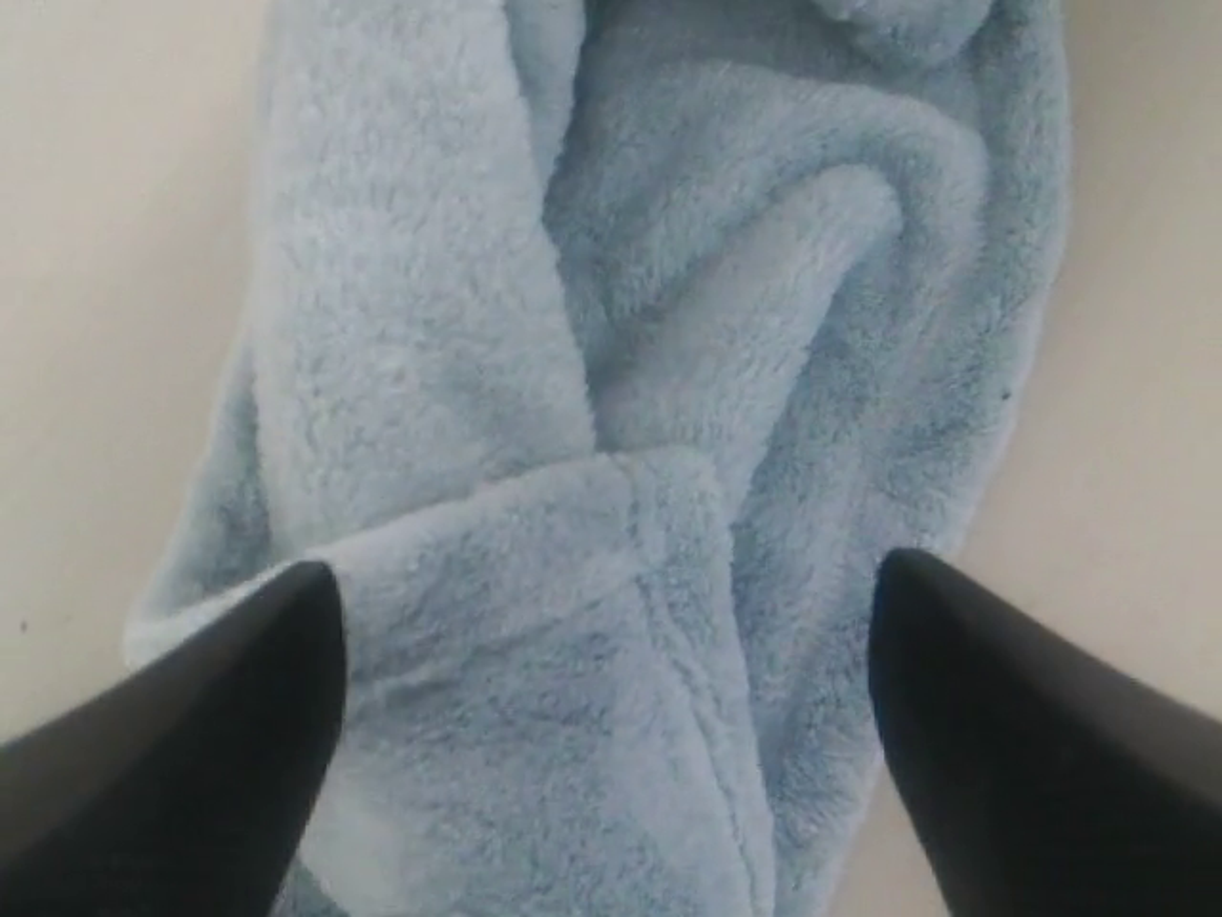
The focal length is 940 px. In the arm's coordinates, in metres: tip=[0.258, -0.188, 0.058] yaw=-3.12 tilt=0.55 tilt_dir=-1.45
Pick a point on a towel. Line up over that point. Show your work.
Towel: pixel (642, 319)
Going straight down, the gripper lands at: (629, 651)
Offset right in the image ≈ 0.001 m
Offset up in the image ≈ 0.066 m
Image right, in the arm's axes = (cos(yaw), sin(yaw)) = (cos(-3.12), sin(-3.12)) = (-1.000, -0.022)
Image up, in the arm's axes = (-sin(yaw), cos(yaw)) = (0.022, -1.000)
Move = offset right × image right + offset up × image up = 0.001 × (-1.000, -0.022) + 0.066 × (0.022, -1.000) = (0.000, -0.066) m
Goal = tip + move = (0.258, -0.188) + (0.000, -0.066) = (0.258, -0.254) m
Length of the move = √(0.000² + (-0.066)²) = 0.066 m
Lined up to begin with (within 0.02 m)? 0.066 ≥ 0.02, so no
